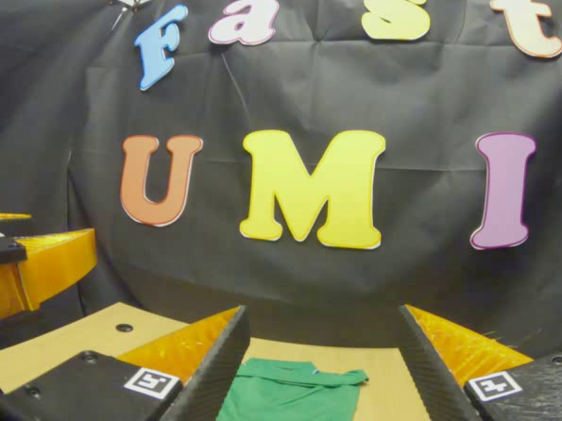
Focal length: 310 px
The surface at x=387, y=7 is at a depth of 25.5 in.
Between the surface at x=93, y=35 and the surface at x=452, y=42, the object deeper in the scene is the surface at x=93, y=35.
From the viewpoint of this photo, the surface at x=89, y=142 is 35.4 in away.
